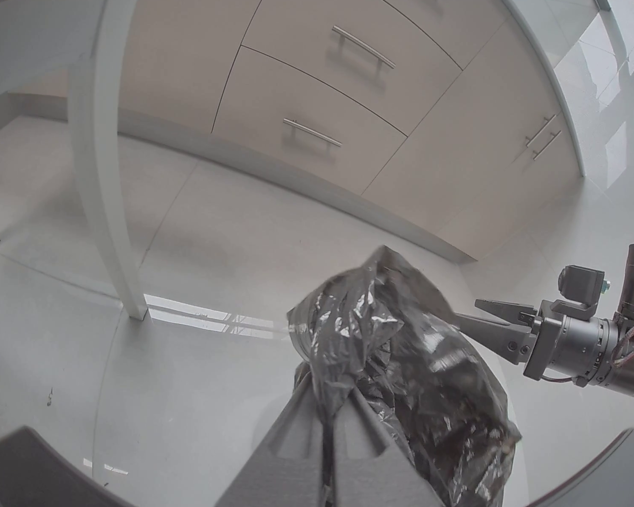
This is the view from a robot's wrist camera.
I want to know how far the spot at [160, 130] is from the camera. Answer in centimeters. 49.8 centimeters.
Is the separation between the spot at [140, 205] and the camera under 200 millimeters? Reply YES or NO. NO.
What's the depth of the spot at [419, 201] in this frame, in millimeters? 681 millimeters.
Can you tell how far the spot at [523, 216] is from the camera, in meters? 0.732 meters.
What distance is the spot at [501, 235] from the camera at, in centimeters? 81.9 centimeters.
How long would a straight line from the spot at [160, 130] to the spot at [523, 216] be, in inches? 54.4 inches.
